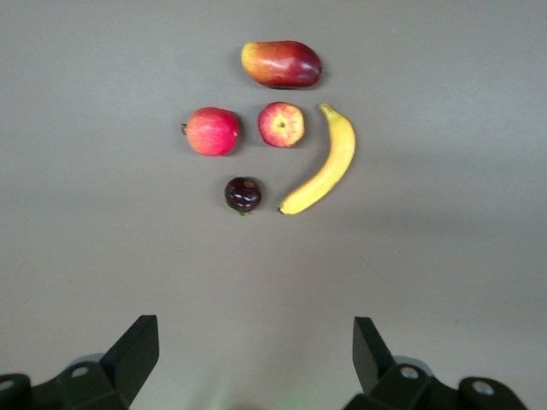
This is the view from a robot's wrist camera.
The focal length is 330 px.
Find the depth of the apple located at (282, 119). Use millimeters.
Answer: Close to 485 mm.
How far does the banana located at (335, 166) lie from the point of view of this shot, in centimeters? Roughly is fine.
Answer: The depth is 52 cm.
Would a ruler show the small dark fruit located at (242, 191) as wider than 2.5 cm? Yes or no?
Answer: yes
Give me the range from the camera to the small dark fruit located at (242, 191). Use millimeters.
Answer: That's 528 mm.
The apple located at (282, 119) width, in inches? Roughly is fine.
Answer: I'd say 3 in.
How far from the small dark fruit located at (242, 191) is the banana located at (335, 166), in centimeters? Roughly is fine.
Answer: approx 15 cm
